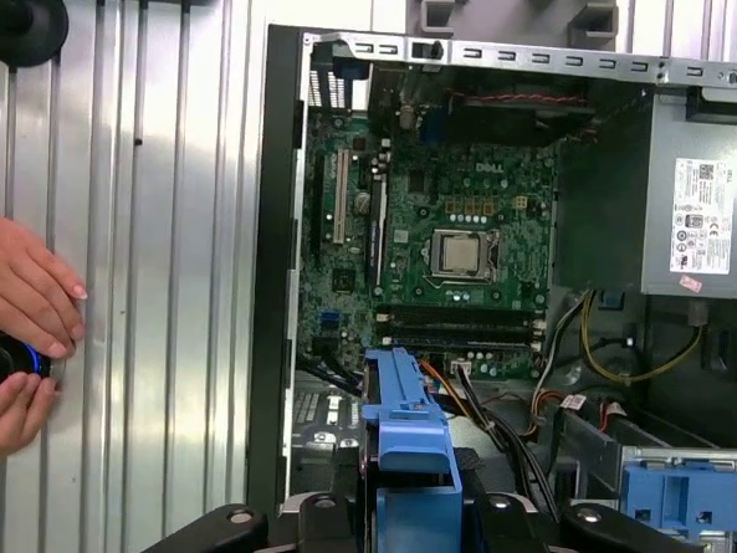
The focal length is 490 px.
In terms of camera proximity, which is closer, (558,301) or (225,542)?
(225,542)

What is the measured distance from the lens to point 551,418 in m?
0.449

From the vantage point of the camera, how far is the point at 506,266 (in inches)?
18.79

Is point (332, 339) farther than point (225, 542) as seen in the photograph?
Yes

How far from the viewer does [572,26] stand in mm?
472

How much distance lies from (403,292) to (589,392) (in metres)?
0.210

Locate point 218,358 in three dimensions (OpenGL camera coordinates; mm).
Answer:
(-148, -81, -485)

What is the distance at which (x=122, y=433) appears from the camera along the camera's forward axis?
484mm

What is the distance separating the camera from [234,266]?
1.592 feet

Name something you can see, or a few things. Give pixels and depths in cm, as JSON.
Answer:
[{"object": "blue latch", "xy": [684, 498], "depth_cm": 32.7}]

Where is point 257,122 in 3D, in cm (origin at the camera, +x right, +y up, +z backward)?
(-10.8, 15.0, -48.2)

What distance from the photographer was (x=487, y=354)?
0.467 metres

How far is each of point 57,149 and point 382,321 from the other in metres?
0.356

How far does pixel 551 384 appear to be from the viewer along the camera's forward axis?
486 millimetres

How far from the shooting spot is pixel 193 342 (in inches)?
19.10

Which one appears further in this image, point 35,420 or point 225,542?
point 35,420

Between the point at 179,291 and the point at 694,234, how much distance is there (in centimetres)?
43.8

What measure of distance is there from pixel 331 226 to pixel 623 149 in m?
0.252
